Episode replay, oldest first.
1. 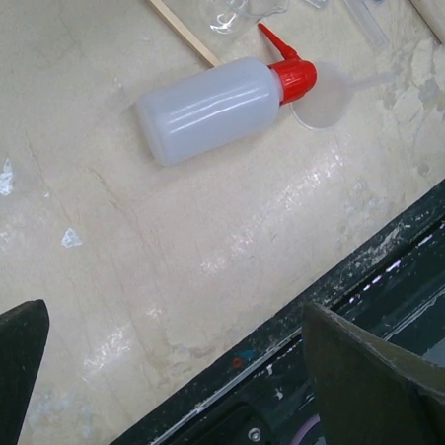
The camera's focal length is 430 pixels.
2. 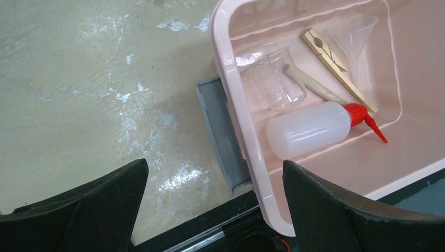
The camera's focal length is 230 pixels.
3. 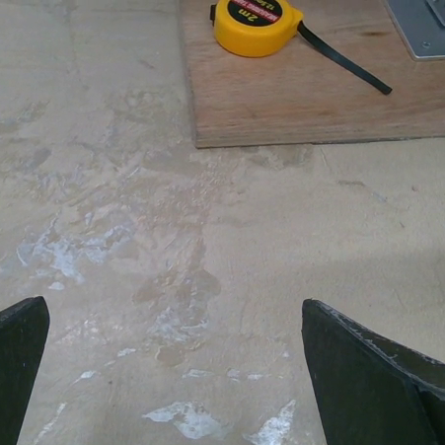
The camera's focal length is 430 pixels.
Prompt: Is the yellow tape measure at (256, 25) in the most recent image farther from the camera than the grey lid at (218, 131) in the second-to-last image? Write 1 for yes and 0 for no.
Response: 1

